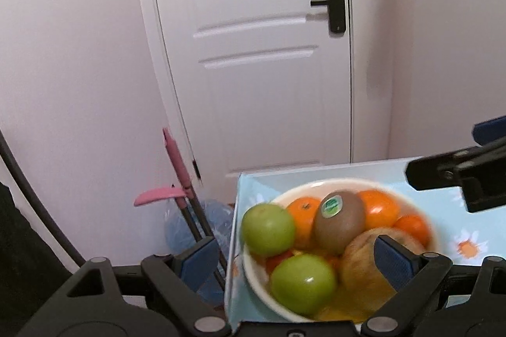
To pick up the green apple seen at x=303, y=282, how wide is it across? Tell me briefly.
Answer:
The green apple seen at x=303, y=282 is roughly 54 mm across.
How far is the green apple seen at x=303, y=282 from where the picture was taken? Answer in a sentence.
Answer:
Seen from the camera, the green apple seen at x=303, y=282 lies at a depth of 228 mm.
